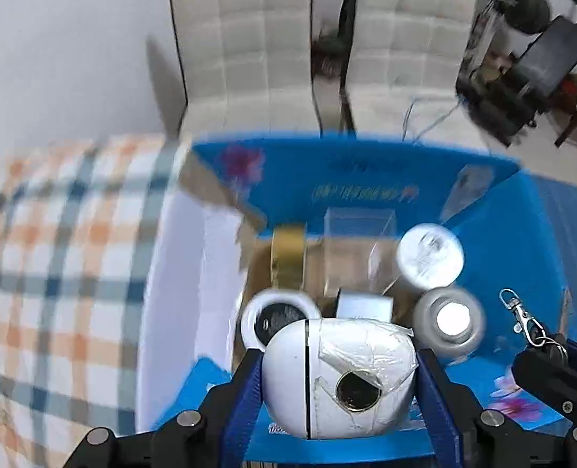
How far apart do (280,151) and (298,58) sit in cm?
74.7

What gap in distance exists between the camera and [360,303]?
0.942ft

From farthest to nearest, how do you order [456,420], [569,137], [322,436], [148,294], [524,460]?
[569,137]
[148,294]
[322,436]
[456,420]
[524,460]

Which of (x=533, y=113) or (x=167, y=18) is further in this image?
(x=533, y=113)

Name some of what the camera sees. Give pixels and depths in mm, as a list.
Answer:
- taped white egg-shaped gadget (339, 378): 100 mm

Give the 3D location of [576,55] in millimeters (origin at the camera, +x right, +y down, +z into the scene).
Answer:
(1468, -1056, 1020)

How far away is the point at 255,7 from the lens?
2.454ft

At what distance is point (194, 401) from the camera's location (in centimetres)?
22.8

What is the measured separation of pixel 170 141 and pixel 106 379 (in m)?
0.326

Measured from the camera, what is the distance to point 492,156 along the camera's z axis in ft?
0.867

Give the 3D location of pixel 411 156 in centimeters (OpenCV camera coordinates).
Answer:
(11.1, -7.4, 27.9)

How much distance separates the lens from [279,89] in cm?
95.7

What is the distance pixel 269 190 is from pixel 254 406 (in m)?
0.241

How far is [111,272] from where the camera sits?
34.6 centimetres

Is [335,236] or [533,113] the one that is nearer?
[335,236]

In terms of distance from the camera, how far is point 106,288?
33.7 cm

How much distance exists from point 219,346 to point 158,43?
3.518 ft

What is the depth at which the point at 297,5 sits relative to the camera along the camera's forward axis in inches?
29.32
